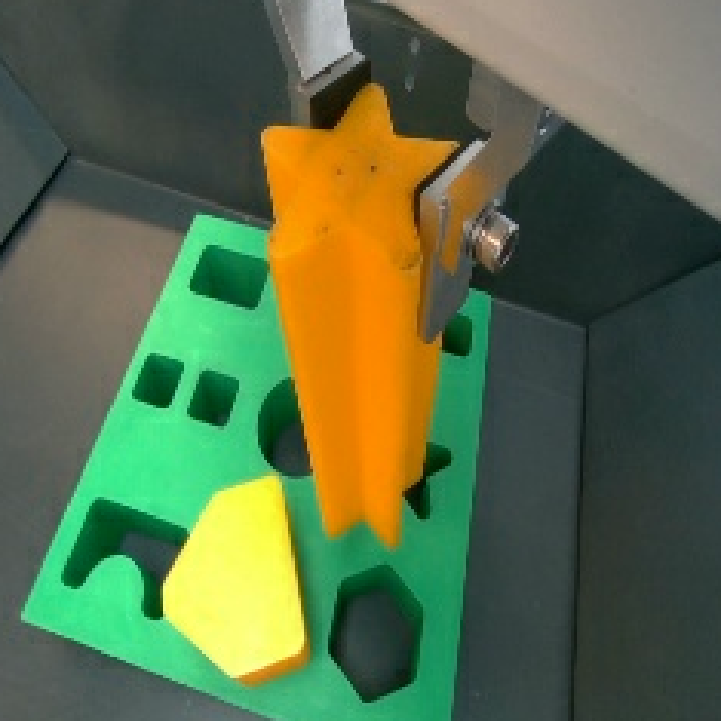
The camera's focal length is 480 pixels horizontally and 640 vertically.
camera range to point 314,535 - 0.276 metres
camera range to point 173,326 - 0.328 metres
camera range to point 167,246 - 0.417 metres
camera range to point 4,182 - 0.415 metres
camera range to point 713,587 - 0.257 metres
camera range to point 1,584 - 0.306 metres
